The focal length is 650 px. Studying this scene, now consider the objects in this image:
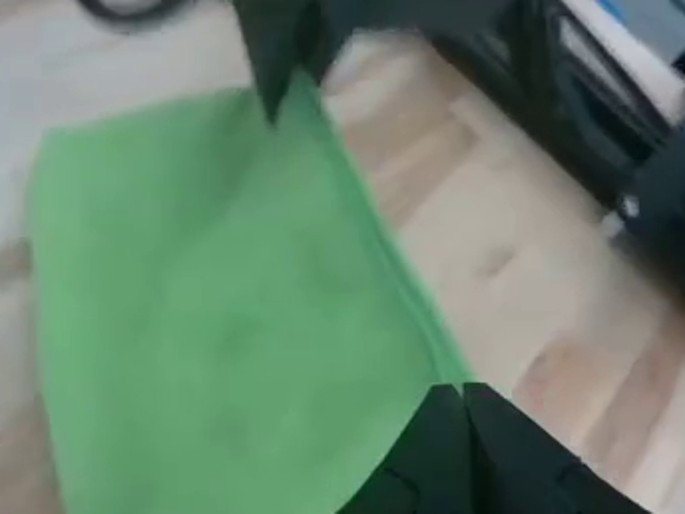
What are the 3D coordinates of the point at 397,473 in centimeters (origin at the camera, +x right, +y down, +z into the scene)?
(0.6, 2.4, 7.0)

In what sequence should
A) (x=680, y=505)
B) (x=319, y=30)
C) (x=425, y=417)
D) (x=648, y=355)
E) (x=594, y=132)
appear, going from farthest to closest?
(x=594, y=132) → (x=648, y=355) → (x=680, y=505) → (x=319, y=30) → (x=425, y=417)

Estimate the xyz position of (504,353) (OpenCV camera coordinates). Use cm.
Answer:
(8.1, 4.8, 31.5)

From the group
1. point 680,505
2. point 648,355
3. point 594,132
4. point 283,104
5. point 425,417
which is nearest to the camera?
point 425,417

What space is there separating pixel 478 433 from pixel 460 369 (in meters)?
0.224

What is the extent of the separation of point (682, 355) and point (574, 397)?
8.7cm

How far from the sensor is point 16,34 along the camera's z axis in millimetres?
320

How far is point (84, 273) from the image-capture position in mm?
262

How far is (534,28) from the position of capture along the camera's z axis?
36.6cm

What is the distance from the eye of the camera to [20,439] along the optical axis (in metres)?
0.232

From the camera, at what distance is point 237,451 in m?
0.245

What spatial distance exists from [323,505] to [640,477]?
16.6 centimetres

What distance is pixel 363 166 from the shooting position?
0.347 meters

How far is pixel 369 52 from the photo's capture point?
39.4cm

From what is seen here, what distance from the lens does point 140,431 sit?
0.782 ft

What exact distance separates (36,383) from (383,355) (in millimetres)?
137

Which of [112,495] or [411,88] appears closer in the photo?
[112,495]

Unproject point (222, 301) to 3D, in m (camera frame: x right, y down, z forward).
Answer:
(-0.050, 0.019, 0.274)

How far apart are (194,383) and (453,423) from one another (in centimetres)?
18.3

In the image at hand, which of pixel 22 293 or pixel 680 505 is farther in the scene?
pixel 680 505

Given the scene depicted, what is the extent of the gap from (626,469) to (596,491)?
0.275 metres

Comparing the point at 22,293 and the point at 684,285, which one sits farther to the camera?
the point at 684,285

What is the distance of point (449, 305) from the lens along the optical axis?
319 millimetres
